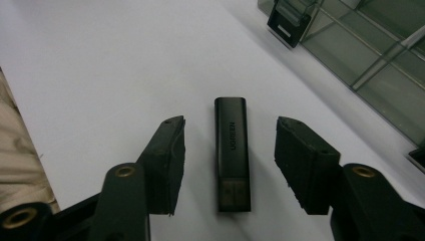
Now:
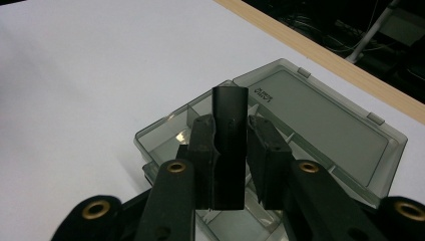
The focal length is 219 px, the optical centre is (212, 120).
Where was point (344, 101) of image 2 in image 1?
out of view
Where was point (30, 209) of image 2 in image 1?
[128, 50]
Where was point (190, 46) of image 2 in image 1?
out of view
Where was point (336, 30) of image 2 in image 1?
out of view
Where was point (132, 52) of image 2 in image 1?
out of view
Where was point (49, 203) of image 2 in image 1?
[149, 46]
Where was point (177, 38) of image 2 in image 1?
out of view
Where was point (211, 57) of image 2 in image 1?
out of view
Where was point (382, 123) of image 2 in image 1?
out of view
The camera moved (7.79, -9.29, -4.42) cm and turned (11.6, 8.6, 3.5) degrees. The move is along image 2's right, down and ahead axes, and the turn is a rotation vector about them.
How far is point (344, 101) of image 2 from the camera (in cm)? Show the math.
Match in image 1: out of view, so can't triangulate
Depth by eye ≈ 31.2 cm
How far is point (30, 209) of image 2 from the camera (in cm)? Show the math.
Match in image 1: (128, 50)
Lens distortion: small
With the camera's turn undone = (128, 50) rotated by (-11.6, -8.6, -3.5) degrees = (89, 100)
Parallax in y = 100 − 209 = -109 px
Pixels from centre = 100 − 120 = -20 px
Depth = (focal length × move down − pixels from centre × move ahead) / parallax = (219 × (-9.29) − (-20) × (-4.42)) / (-109) = (-2034.51 − 88.4) / (-109) = -2122.91 / (-109) = 19.5 cm
